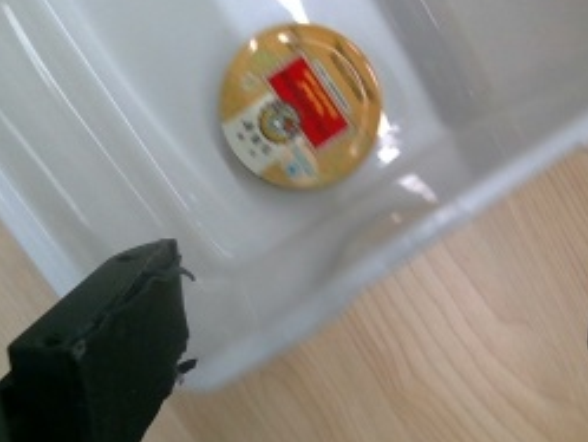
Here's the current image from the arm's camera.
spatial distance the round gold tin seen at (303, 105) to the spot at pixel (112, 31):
0.09m.
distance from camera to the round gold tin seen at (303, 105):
0.23m.
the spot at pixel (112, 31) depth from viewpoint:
0.24m.
